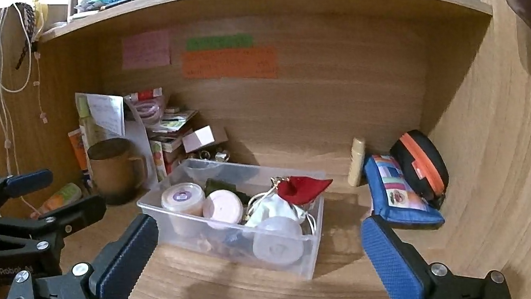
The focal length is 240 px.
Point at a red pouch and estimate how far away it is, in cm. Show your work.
Position in the image: (302, 187)
Opposite edges: (275, 189), (322, 192)
Size in the image = √((322 - 275)² + (192 - 189)²) = 47 px
Actual size ≈ 6.5 cm
Distance from the camera = focal length × actual size / size in the image = 240 × 6.5 / 47 = 33.2 cm
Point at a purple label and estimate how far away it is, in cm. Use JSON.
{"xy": [181, 197], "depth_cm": 34.9}
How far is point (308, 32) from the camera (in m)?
0.423
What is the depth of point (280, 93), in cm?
48.4
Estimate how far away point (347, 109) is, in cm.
46.6
